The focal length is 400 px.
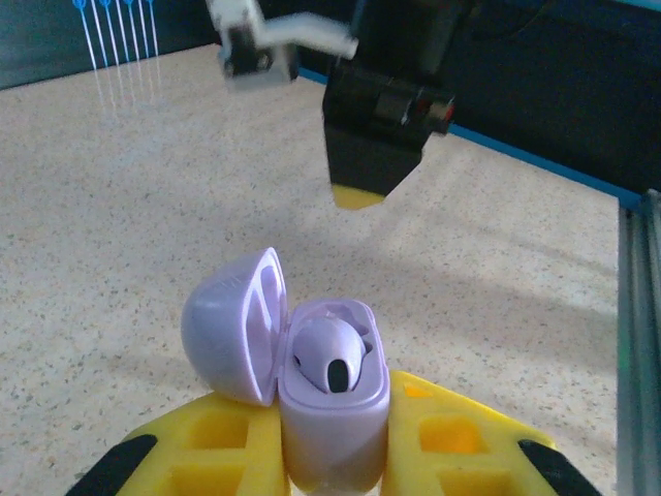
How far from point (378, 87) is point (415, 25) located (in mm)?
38

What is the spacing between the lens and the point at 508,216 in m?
0.45

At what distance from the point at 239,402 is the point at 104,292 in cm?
26.1

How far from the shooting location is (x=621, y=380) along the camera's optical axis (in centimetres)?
32.1

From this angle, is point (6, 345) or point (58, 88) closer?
point (6, 345)

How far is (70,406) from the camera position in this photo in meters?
0.23

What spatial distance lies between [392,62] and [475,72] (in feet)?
1.51

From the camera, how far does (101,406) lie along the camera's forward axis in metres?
0.23

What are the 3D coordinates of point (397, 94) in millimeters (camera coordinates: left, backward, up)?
(-32, -193, 73)

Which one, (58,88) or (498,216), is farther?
(58,88)

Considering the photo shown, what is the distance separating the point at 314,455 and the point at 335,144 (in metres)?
0.18

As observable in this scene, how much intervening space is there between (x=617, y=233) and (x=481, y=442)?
506 mm

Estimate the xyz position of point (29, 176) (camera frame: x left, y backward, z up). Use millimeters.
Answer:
(281, -371, 66)

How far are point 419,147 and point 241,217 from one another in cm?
20.0

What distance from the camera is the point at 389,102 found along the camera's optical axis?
0.641 ft

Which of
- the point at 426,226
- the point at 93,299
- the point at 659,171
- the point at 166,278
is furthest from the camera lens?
the point at 659,171

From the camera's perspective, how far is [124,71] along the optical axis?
0.58 meters

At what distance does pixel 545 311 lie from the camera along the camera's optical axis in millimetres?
344

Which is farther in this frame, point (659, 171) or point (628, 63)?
point (659, 171)

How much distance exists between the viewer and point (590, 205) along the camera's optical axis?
0.50m

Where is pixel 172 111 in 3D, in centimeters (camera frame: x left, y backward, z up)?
(20.1, -51.1, 17.4)

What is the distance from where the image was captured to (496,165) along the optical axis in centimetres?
54.1

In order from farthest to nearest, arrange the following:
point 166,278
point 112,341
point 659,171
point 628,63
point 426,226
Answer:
point 659,171, point 628,63, point 426,226, point 166,278, point 112,341
